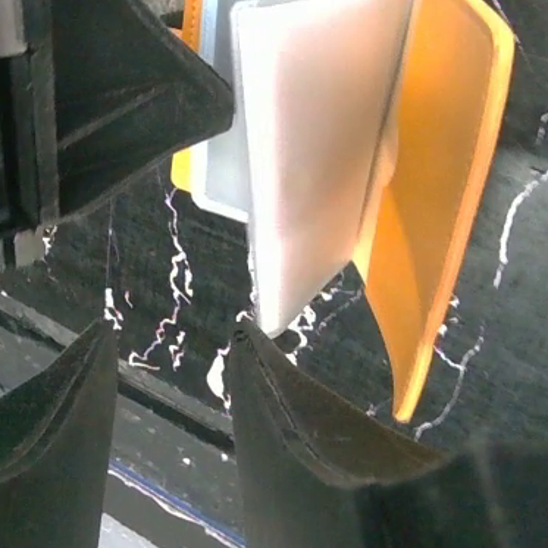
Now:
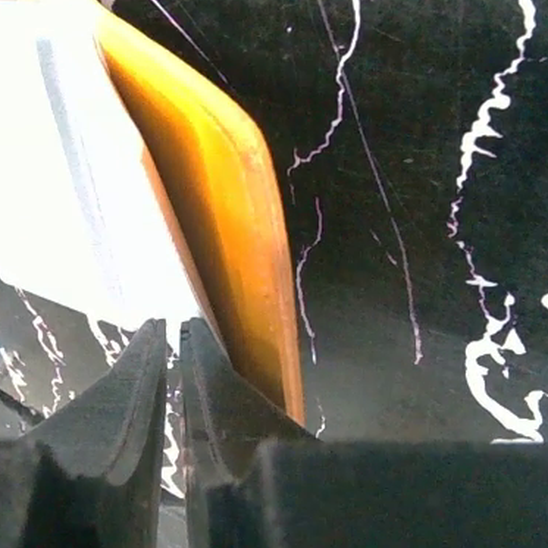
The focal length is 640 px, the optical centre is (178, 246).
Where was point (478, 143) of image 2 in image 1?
out of view
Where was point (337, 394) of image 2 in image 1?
[506, 315]
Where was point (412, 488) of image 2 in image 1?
on the gripper
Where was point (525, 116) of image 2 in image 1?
out of view
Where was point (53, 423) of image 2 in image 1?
on the gripper
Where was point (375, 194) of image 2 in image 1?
out of view
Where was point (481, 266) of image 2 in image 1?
out of view
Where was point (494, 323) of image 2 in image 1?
out of view
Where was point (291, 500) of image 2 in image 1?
on the gripper
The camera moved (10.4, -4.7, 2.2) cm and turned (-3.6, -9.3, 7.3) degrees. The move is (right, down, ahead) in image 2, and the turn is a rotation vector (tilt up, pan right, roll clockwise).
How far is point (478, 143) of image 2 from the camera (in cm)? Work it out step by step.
In image 1: out of view, so can't triangulate
Estimated depth ≈ 11.1 cm
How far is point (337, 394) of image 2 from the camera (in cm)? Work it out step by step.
In image 1: (506, 315)
Lens distortion: small
Without the rotation = (506, 315) rotated by (3.6, 9.3, -7.3) degrees = (653, 226)
Shift in x = 653 − 337 = 316 px
Pixels from centre = 653 − 178 = 475 px
Depth = (focal length × move right − pixels from centre × move ahead) / shift = (640 × 10.4 − 475 × 2.2) / 316 = (6656 − 1045) / 316 = 5611 / 316 = 17.8 cm
